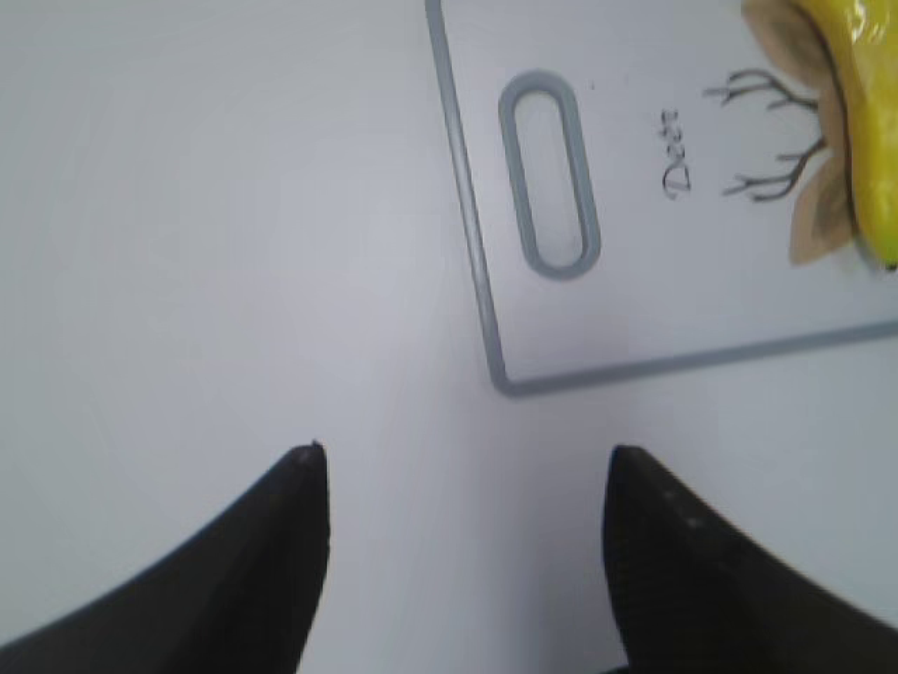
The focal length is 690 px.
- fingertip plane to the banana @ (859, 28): 249 mm.
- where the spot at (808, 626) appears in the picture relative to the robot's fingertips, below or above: Below.
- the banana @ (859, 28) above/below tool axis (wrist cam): Up: 85 mm.
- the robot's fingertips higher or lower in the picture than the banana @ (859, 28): Lower.
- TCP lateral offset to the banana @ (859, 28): Right: 185 mm.
